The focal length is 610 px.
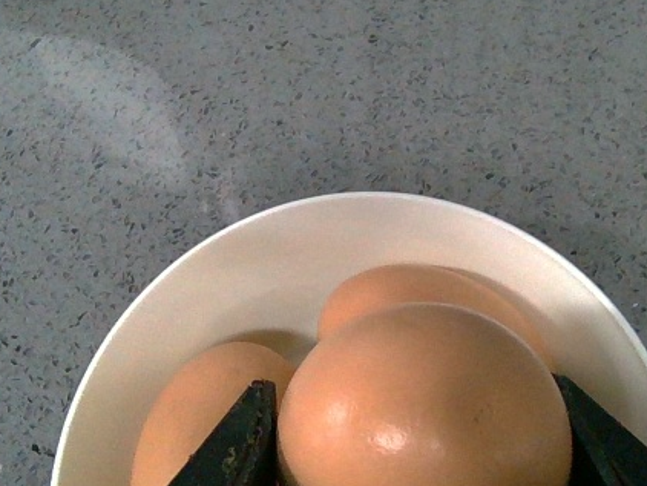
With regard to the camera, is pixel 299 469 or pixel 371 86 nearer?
pixel 299 469

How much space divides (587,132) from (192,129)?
0.14 metres

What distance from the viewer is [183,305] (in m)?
0.14

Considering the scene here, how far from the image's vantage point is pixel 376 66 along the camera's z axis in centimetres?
22.6

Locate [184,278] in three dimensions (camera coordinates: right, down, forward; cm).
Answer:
(-3.0, 0.8, 13.6)

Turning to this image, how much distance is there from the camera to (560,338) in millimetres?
123

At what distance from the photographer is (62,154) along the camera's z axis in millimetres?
226

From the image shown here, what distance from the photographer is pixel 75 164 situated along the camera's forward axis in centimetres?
22.2

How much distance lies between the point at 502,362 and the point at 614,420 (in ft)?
0.07

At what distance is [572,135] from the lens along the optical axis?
19.8 centimetres

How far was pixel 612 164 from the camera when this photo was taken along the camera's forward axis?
189 mm

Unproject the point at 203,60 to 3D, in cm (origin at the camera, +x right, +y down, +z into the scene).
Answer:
(-4.7, -7.1, 24.1)

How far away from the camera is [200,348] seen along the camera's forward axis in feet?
0.46

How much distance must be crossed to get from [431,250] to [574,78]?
114mm

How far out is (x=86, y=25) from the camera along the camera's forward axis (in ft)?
0.87

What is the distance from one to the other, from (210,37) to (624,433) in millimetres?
217

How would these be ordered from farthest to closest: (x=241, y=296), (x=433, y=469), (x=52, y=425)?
(x=52, y=425) > (x=241, y=296) > (x=433, y=469)

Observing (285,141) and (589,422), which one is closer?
(589,422)

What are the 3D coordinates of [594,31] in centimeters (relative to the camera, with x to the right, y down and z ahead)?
(9.9, -7.8, 22.1)

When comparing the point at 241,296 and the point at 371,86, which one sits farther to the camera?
the point at 371,86

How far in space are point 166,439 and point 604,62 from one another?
0.19 meters

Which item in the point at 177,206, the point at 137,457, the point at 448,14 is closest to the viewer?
the point at 137,457

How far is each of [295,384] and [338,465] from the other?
0.01 metres
